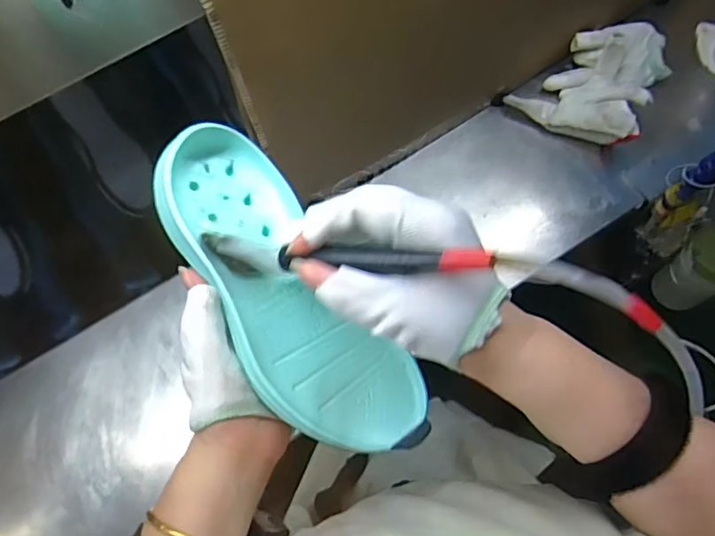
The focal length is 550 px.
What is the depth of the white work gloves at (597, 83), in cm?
68.6
